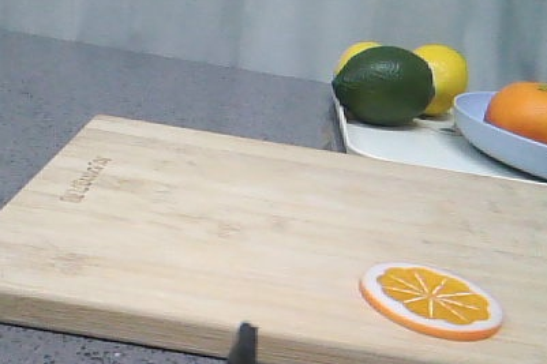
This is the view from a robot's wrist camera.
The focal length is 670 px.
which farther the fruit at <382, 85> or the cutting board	The fruit.
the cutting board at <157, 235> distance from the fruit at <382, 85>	33.4 cm.
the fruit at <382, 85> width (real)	7.7 cm.
